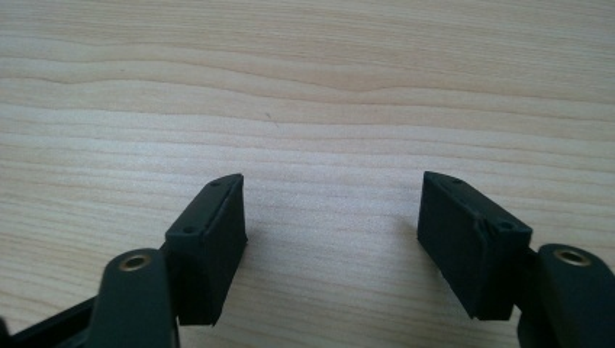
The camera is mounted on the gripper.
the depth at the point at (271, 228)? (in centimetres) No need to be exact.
11

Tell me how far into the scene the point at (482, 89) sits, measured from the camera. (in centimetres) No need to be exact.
15

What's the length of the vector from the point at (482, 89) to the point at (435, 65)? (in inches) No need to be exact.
1

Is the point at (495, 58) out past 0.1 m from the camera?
Yes.

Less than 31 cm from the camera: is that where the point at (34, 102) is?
Yes.

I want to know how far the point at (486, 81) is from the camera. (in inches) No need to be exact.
6

